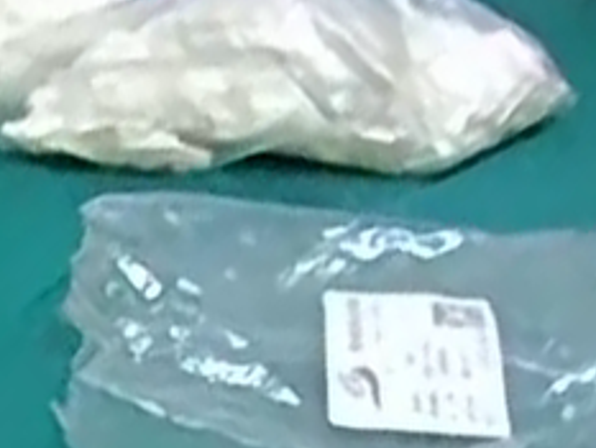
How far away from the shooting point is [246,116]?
2.477 ft

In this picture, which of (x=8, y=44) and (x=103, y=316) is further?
(x=8, y=44)

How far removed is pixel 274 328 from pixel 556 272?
0.379ft

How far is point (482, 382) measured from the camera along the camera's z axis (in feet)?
1.915

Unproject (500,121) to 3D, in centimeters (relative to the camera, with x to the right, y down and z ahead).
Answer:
(9.1, -4.6, 78.3)

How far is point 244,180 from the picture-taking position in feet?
2.458

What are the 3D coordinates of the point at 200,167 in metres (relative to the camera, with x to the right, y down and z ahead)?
(-0.041, -0.024, 0.740)

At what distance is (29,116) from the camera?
0.752 meters

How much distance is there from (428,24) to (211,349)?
27.7 centimetres

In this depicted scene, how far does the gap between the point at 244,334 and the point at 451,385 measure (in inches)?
2.87

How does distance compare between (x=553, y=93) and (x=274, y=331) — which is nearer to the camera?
(x=274, y=331)

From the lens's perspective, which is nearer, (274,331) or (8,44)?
(274,331)

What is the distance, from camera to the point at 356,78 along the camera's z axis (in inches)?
26.42

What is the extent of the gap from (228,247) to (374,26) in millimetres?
176

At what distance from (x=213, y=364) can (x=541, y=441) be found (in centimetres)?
10.9

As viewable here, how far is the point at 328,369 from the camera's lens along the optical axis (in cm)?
59.1

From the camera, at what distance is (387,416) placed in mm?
571

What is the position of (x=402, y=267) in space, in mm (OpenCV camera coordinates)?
(40, 17, 657)

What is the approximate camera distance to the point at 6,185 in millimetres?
720

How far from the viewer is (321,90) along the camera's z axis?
663 millimetres

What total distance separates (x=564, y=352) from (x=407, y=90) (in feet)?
0.635
